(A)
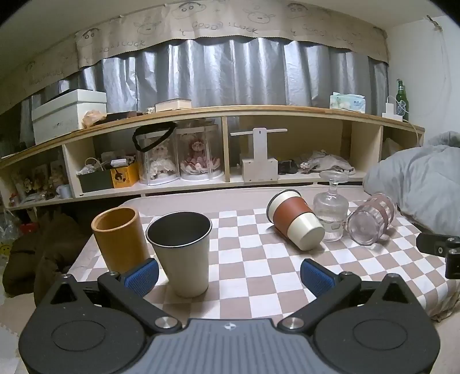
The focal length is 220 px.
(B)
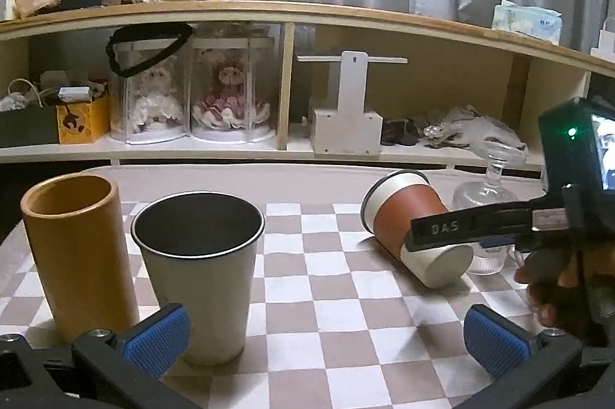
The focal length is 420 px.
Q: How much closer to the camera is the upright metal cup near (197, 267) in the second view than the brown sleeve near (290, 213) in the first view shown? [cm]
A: 15.2 cm
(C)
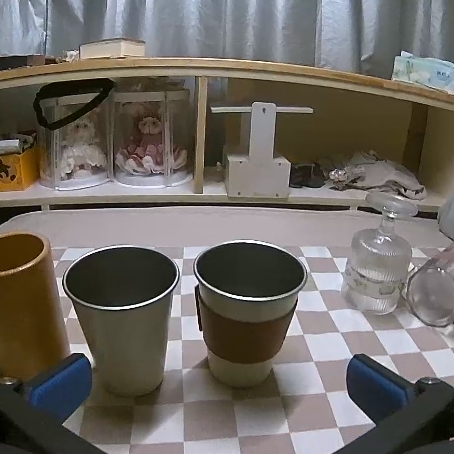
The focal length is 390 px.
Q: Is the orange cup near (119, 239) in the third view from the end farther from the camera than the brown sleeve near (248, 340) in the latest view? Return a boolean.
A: false
